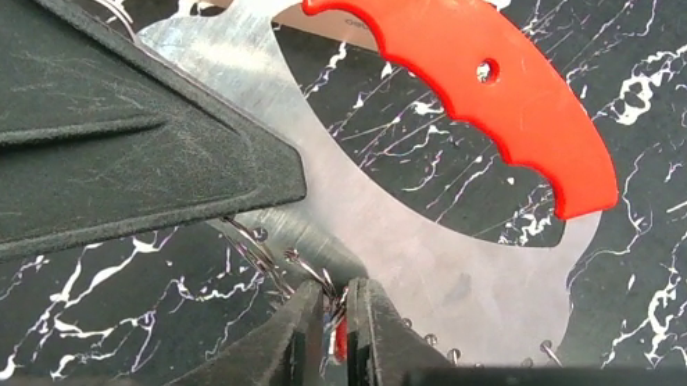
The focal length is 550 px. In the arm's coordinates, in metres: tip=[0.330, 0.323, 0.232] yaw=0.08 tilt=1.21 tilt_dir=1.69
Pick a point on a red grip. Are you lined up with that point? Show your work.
Red grip: pixel (433, 27)
Spot straight below the gripper: (335, 288)
Offset right in the image ~ 0.028 m
Offset up in the image ~ 0.057 m
Image right, in the arm's axes = (cos(yaw), sin(yaw)) = (cos(0.08), sin(0.08)) = (0.997, 0.080)
Image up, in the arm's axes = (-sin(yaw), cos(yaw)) = (-0.080, 0.997)
Move = offset right * image right + offset up * image up = 0.028 * (0.997, 0.080) + 0.057 * (-0.080, 0.997) = (0.023, 0.059) m
Target = tip + move = (0.330, 0.323) + (0.023, 0.059) = (0.353, 0.382) m
Distance to move = sqrt(0.023**2 + 0.059**2) = 0.063 m
Lined up (within 0.02 m)? 0.063 >= 0.02, so no
